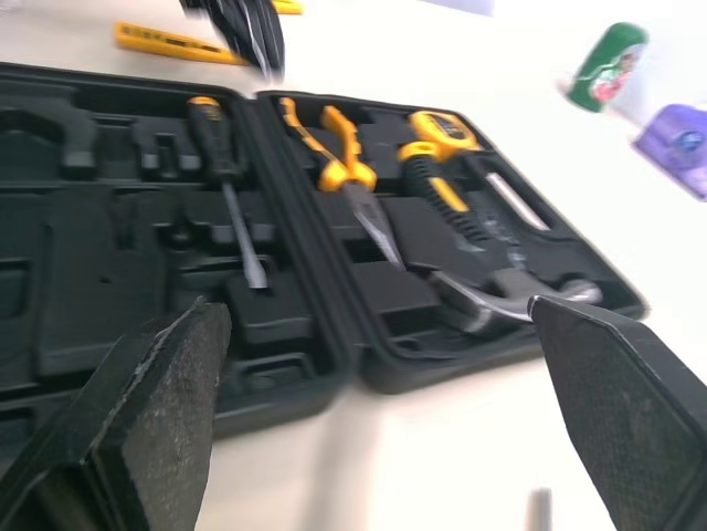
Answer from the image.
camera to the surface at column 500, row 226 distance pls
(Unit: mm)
Depth: 279mm.

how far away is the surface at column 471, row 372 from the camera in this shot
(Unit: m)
It's about 0.207m away.

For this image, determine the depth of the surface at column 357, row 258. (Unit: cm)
23.1cm from the camera.

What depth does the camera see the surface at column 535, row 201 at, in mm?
313mm, roughly.

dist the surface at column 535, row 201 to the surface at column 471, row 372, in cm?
The distance is about 16.1cm.

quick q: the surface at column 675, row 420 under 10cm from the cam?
Yep

